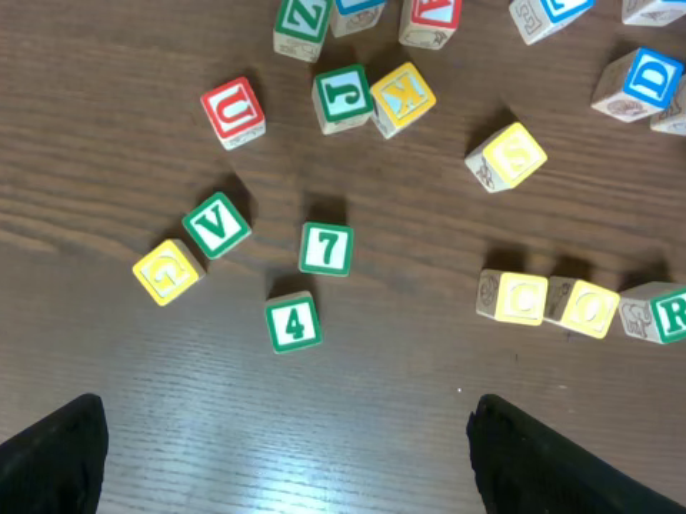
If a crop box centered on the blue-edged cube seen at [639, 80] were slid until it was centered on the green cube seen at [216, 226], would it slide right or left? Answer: left
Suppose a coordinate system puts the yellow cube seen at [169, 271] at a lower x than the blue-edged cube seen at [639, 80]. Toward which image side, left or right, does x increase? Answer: right
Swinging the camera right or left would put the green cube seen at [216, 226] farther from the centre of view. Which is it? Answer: right
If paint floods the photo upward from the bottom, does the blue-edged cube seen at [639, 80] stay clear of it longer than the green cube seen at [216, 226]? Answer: yes
